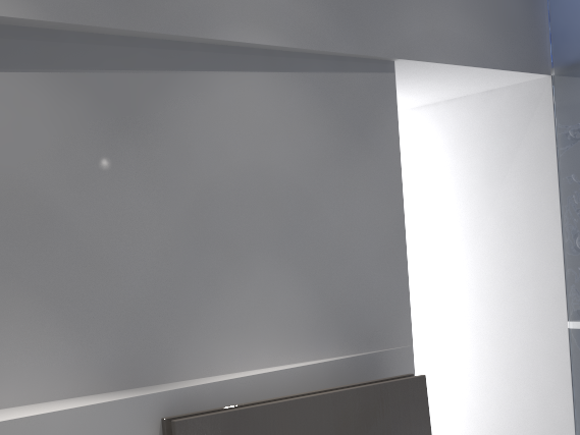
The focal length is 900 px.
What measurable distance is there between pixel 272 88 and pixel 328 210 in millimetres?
484

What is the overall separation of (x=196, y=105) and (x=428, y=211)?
206cm

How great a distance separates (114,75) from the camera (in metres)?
2.80

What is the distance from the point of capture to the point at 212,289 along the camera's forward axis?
2.96 meters

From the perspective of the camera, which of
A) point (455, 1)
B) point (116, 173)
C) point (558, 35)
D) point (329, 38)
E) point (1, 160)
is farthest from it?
point (558, 35)

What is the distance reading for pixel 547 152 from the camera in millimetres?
4140

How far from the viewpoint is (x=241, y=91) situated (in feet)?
10.1

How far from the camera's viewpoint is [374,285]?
339 centimetres

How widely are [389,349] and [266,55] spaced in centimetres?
118

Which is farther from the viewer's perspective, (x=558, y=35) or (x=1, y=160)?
(x=558, y=35)

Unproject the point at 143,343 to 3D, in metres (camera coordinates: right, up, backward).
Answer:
(-0.46, -0.39, -2.79)

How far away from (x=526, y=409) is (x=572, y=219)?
93 centimetres

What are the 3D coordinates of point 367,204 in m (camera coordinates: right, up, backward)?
(0.29, 0.05, -3.40)

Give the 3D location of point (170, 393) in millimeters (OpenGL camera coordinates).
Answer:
(-358, -530, -2687)

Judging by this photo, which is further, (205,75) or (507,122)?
(507,122)

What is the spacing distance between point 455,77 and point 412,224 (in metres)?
1.05

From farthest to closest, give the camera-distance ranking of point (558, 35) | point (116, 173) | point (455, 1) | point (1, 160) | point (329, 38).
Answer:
point (558, 35), point (455, 1), point (329, 38), point (116, 173), point (1, 160)

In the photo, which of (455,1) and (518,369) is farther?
(518,369)

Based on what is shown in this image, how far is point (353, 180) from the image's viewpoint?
3364mm

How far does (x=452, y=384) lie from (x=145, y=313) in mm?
2299

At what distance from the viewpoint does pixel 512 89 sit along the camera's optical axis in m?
4.29

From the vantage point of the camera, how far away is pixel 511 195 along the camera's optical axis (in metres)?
4.31

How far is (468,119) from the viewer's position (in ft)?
14.8
